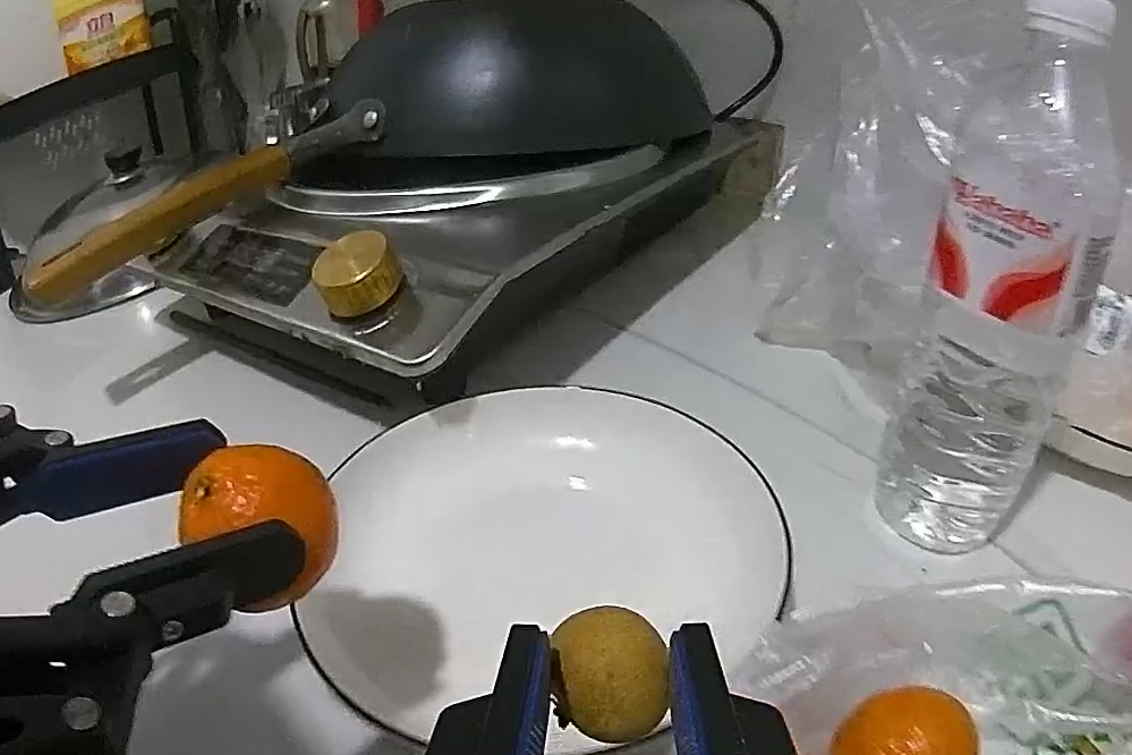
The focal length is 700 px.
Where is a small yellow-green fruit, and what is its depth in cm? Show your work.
Location: (612, 675)
Opposite edges: (608, 605), (612, 746)
Apparent span = √((612 - 608)² + (746 - 605)²) = 141 px
Actual span ≈ 2.6 cm
Distance = focal length × actual span / apparent span = 700 × 2.6 / 141 = 12.9 cm
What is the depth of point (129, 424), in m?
0.350
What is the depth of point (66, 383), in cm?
39.2
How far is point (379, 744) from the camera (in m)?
0.209
